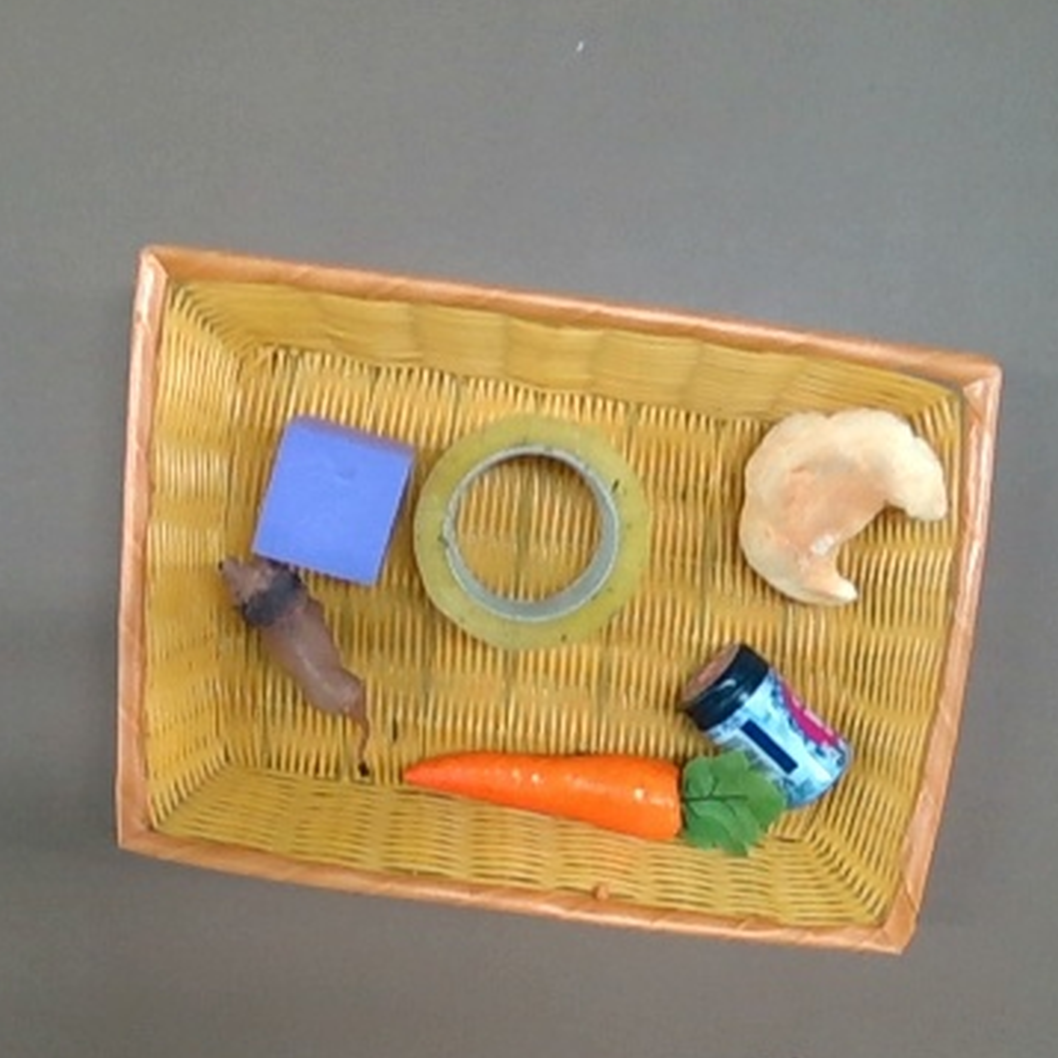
Question: If a pan meant to centre the yellow basket at (243, 781) went the right way but far too far, which edge of the view would the yellow basket at (243, 781) drift toward, right or left?
Answer: Right

Question: If the length of the tape is found by multiplying the length of the yellow basket at (243, 781) by some factor, would a factor smaller than 1 be wrong?
Answer: No

Question: Does the left side of the frame lie nearer to the yellow basket at (243, 781) than the right side does?
Answer: Yes

